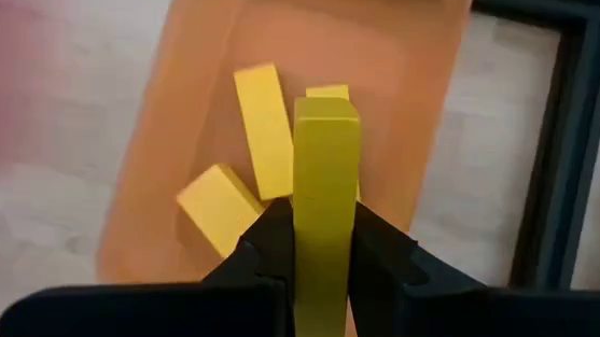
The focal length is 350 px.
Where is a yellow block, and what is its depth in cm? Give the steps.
Location: (328, 122)
Edge pixels: (293, 220), (352, 221)
Span in the image = √((352 − 293)² + (221 − 220)²) = 59 px
Physical span ≈ 1.3 cm
Depth = focal length × physical span / span in the image = 350 × 1.3 / 59 = 7.7 cm
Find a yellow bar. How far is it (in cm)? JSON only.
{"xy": [259, 88], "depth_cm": 19.5}
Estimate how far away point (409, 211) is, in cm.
21.0
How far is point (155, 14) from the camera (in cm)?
22.1
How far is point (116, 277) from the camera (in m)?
0.214
